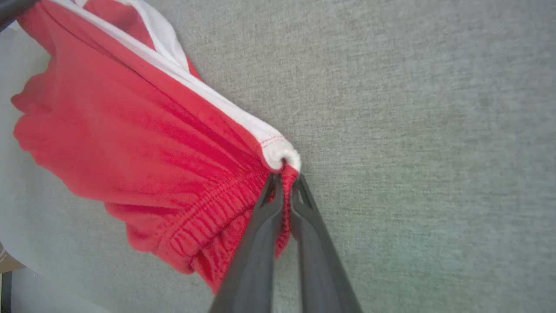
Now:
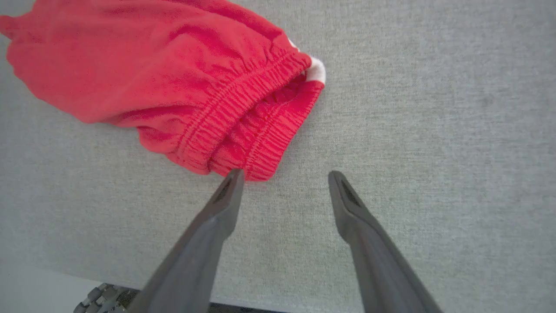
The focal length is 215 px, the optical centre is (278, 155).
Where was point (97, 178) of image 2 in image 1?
[112, 242]
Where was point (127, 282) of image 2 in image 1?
out of view
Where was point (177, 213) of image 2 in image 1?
[182, 291]
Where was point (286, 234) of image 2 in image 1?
out of view
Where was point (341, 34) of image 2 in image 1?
[349, 104]
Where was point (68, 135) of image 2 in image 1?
[85, 198]
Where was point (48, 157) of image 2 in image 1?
[73, 215]
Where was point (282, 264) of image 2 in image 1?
out of view
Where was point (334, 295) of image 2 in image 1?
out of view
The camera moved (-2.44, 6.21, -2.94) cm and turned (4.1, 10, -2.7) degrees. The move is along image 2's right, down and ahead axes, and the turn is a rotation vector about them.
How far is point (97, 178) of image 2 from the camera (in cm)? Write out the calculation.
In image 1: (112, 242)
Lens distortion: small
With the camera's turn undone = (112, 242) rotated by (-4.1, -10, 2.7) degrees = (28, 268)
Shift in y = 268 - 178 = 90 px
Pixels from centre = 268 - 155 = 113 px
Depth = (focal length * move down - pixels from centre * move ahead) / shift = (215 * 6.21 - 113 * (-2.94)) / 90 = (1335.15 - (-332.22)) / 90 = 1667.37 / 90 = 18.5 cm
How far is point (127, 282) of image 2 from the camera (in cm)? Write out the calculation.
In image 1: out of view, so can't triangulate
Depth by eye ≈ 17.9 cm
